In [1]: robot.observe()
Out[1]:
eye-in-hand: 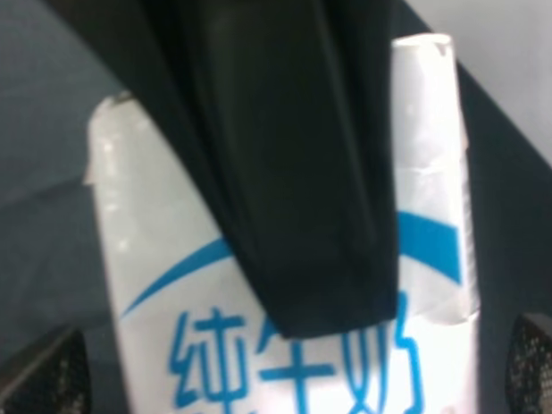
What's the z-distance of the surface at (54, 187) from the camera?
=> 41.6 cm
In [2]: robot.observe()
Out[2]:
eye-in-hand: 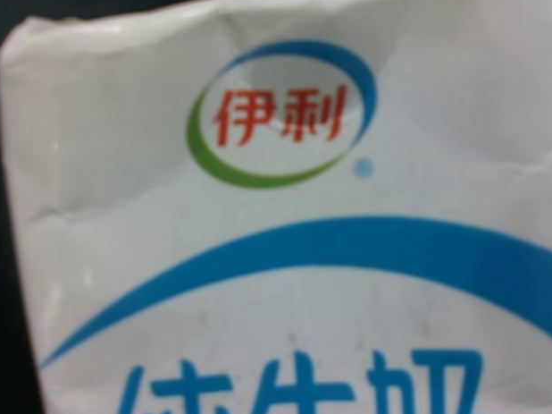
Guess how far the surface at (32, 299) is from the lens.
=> 34.3 cm
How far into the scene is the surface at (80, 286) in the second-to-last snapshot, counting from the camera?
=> 38.6 cm
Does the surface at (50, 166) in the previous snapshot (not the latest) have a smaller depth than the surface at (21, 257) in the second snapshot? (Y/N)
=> N
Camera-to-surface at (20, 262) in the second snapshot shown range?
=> 35.0 cm
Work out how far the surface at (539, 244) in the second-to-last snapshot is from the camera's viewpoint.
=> 50.0 cm
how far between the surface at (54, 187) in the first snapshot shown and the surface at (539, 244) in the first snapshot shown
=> 42.3 cm
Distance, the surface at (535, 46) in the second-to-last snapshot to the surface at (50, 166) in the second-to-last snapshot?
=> 46.3 cm
